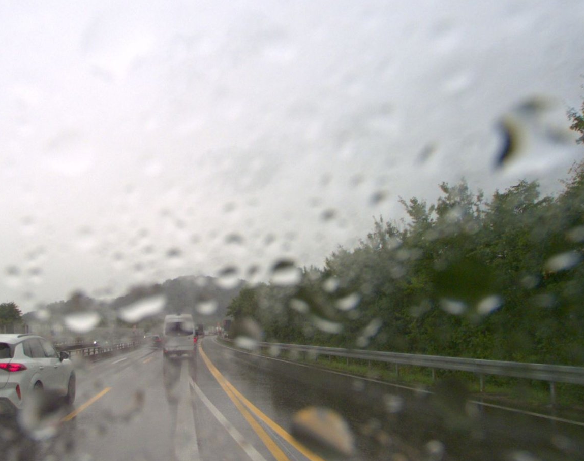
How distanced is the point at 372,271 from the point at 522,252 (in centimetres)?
1181

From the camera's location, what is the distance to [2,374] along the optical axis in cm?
618

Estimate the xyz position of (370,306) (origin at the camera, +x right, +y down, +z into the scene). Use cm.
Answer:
(399, 413, 2812)

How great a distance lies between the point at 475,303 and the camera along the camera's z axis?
1845cm

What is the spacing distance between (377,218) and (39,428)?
72.7ft

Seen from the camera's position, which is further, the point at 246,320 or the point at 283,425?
the point at 246,320

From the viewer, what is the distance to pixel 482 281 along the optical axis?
753 inches

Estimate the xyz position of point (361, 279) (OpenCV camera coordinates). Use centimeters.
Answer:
(354, 278, 2883)

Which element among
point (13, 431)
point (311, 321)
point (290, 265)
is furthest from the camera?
point (290, 265)

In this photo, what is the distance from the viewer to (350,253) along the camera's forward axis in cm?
3074

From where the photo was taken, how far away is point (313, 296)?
127ft

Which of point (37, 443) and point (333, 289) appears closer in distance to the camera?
point (37, 443)

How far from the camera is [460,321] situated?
64.4 ft

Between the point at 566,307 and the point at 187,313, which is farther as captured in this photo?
the point at 187,313

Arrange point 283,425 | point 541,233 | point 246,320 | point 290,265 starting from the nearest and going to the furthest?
point 283,425 → point 541,233 → point 290,265 → point 246,320

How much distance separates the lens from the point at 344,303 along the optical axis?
98.3 ft

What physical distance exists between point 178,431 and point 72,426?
1766 millimetres

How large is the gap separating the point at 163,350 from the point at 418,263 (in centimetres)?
1359

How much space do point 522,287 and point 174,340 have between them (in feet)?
53.3

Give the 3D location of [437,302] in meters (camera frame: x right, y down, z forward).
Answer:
(5.42, 2.90, 21.03)

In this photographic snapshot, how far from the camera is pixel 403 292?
943 inches

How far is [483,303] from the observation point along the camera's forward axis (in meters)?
18.6

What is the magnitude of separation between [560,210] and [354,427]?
1041 centimetres
